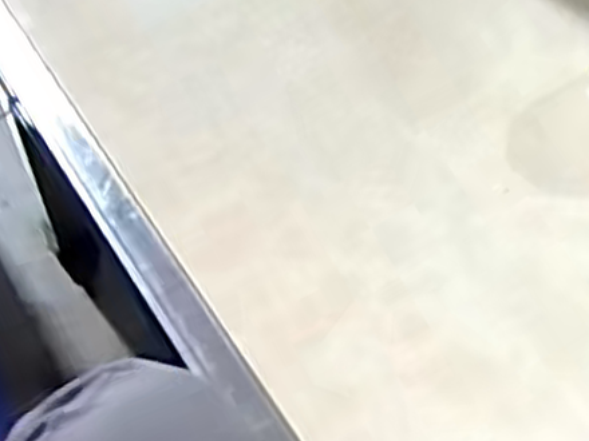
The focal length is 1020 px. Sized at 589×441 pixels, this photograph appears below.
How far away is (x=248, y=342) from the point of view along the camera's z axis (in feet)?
1.69

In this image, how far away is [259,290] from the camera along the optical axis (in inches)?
20.94

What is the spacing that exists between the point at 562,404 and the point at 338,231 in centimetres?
14.2

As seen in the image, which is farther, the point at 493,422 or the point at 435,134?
the point at 435,134

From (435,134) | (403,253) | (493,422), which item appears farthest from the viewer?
(435,134)

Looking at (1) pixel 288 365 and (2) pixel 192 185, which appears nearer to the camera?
(1) pixel 288 365

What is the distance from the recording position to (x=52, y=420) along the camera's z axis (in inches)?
17.07

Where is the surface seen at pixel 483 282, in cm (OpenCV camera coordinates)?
(9.7, 3.2, 52.9)

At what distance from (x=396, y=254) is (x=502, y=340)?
0.07 metres

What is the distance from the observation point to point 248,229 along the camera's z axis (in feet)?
1.82

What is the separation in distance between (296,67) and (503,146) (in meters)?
0.14

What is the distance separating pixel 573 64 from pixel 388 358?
0.772 ft

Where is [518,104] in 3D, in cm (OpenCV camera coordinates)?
(13.3, -6.9, 60.4)

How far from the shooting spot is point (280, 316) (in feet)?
1.70

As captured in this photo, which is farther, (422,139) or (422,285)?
(422,139)

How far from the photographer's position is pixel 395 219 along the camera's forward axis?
55.4 cm

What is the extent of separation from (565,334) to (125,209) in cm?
23.5

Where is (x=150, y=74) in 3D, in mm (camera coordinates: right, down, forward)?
(-88, -89, 617)

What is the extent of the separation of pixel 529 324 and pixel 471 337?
0.03 m

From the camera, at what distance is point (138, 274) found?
53.6 centimetres

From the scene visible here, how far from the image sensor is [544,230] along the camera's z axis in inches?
21.67

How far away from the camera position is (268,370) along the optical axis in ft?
1.65

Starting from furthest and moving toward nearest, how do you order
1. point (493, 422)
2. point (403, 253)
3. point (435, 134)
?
point (435, 134)
point (403, 253)
point (493, 422)
